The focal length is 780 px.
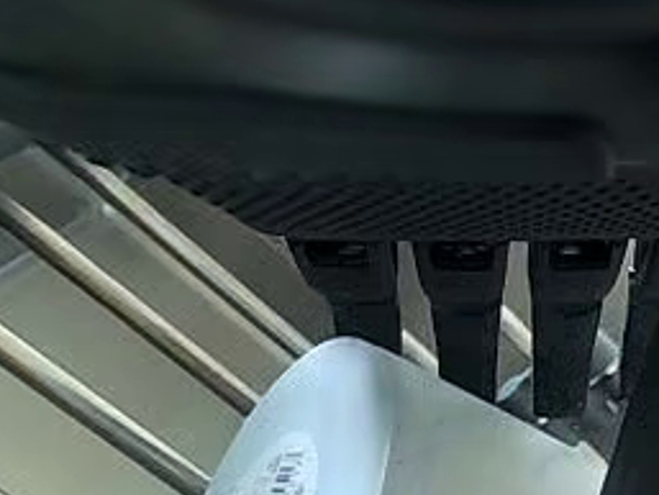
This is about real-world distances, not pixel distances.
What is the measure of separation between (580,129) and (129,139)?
3.5 cm

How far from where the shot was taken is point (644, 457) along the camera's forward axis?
0.057 meters

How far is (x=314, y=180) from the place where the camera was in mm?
81

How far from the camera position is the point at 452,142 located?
0.200ft

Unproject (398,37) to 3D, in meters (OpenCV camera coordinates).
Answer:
(0.005, -0.013, 0.054)

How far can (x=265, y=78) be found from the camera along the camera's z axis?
0.059 m

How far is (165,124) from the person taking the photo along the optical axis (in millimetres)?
65

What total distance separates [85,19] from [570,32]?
3.1 cm

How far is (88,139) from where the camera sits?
0.225 ft

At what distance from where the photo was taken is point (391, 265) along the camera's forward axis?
12.1 centimetres

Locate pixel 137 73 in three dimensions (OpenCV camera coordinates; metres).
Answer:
(-0.012, -0.011, 0.061)

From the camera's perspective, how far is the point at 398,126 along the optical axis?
60mm

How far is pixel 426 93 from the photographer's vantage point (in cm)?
5.7

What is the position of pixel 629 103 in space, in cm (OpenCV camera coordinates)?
(2.1, -1.0, 5.4)
